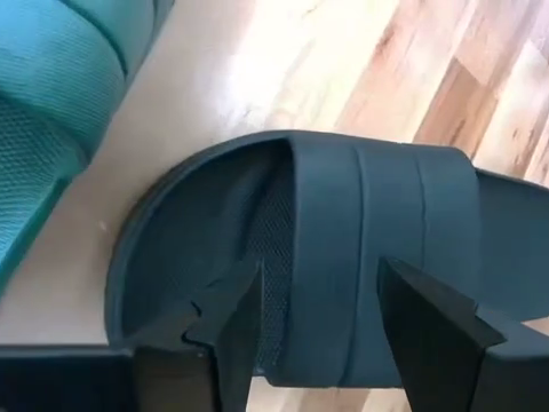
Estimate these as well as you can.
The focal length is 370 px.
[request] Tell me the distance between the spot at pixel (492, 236) and the black slide at (388, 212). (Unit: meters) Round it.
[reply] 0.09
[request] Which is farther away in this picture, the spot at pixel (71, 33) or the black slide at (388, 212)?
[reply] black slide at (388, 212)
[request] Using depth, how far is the spot at pixel (71, 33) from the spot at pixel (469, 111) in meters? Round it.
[reply] 0.20
[request] Does the spot at pixel (469, 50) or the spot at pixel (181, 291) sit farther from the camera?
[reply] spot at pixel (469, 50)
[request] From the camera's point of view, is the spot at pixel (492, 236) more than 0.1 m away?
[reply] Yes
[request] Which is closer to where the photo was taken from, the spot at pixel (363, 308) or the spot at pixel (56, 149)?
[reply] spot at pixel (56, 149)
[request] Depth of the spot at pixel (469, 111) from the viewer in meters? Round it.
[reply] 0.21
